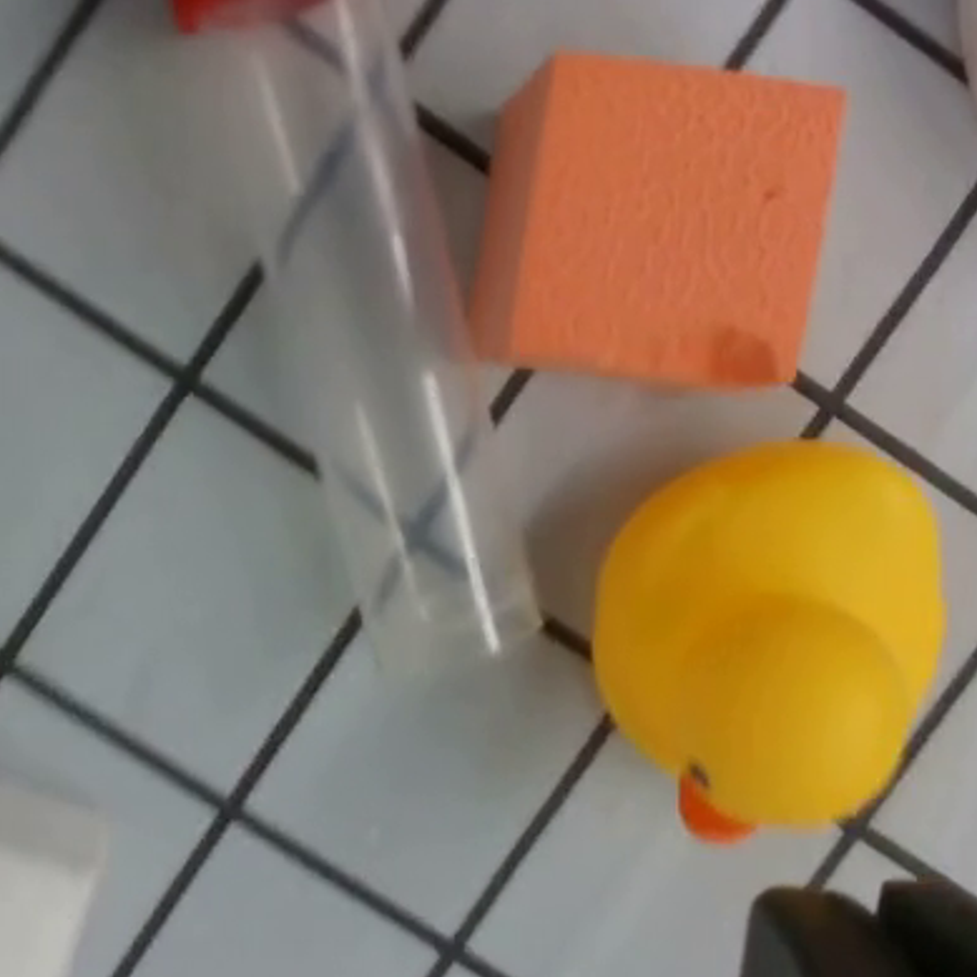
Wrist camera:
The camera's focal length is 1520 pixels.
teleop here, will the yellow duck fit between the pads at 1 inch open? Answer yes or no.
No
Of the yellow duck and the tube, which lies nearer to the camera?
Of the yellow duck and the tube, the lower depth value goes to the yellow duck.
